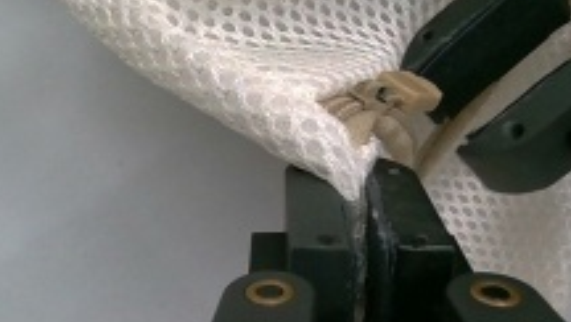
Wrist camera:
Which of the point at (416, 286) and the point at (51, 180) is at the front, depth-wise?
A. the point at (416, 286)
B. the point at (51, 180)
A. the point at (416, 286)
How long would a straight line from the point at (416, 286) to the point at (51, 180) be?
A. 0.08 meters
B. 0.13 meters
B. 0.13 meters
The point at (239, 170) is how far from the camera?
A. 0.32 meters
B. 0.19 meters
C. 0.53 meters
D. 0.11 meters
B. 0.19 meters
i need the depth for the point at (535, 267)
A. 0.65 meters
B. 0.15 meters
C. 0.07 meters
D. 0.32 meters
B. 0.15 meters
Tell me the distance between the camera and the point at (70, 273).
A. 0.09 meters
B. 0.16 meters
B. 0.16 meters
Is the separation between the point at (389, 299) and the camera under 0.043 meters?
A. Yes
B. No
B. No
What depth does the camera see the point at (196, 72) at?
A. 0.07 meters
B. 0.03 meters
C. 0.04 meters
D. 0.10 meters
D. 0.10 meters
